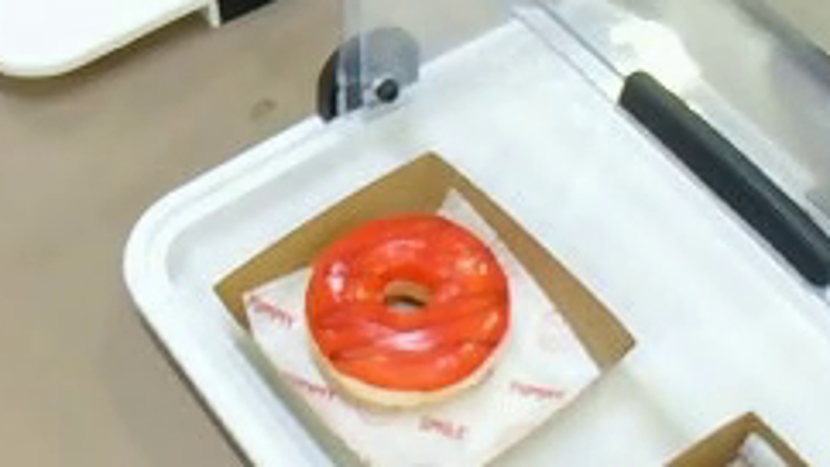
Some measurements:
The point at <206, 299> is 2 cm above the table.
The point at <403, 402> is 3 cm above the table.
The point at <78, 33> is 2 cm above the table.
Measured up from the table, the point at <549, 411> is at 2 cm.
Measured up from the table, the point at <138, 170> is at 0 cm.
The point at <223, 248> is 2 cm above the table.
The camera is 49 cm above the table.
